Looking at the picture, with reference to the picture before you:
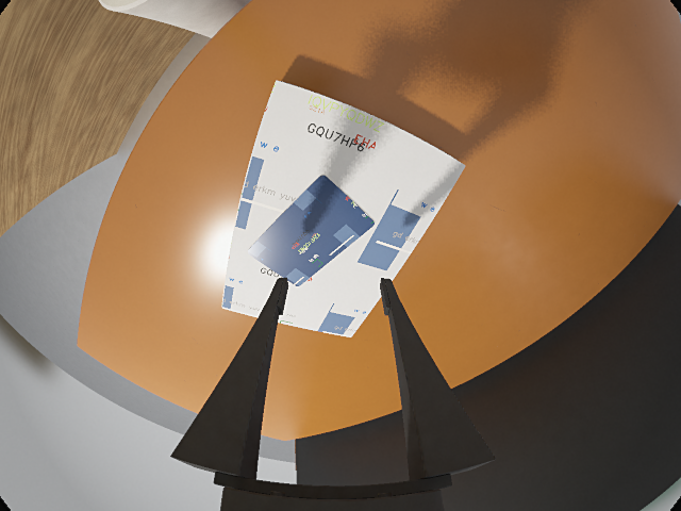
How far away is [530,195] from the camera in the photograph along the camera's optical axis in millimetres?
203

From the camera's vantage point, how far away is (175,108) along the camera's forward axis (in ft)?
0.457

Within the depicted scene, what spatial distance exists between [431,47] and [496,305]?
30.4cm

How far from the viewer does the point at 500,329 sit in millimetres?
338

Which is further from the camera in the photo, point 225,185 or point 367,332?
point 367,332

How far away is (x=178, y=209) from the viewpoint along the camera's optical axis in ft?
0.616

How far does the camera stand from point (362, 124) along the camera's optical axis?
0.143 meters

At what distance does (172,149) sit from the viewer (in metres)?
0.158

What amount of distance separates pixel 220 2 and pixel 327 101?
0.560 ft

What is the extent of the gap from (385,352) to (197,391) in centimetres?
36.7

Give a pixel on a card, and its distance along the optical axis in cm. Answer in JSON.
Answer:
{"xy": [311, 232], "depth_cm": 18.7}

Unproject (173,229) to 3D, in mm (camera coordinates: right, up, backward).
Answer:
(-149, 23, -199)

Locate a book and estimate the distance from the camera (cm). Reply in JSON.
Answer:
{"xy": [365, 174], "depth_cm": 16.4}

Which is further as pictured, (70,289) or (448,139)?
(70,289)

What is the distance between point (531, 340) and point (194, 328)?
56.3 cm

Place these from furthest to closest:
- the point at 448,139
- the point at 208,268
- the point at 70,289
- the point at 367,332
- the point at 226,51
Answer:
the point at 70,289, the point at 367,332, the point at 208,268, the point at 448,139, the point at 226,51

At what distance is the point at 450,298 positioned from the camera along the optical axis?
278 mm

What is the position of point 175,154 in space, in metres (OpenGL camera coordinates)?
(-0.127, 0.077, -0.160)

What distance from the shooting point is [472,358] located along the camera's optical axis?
0.383m
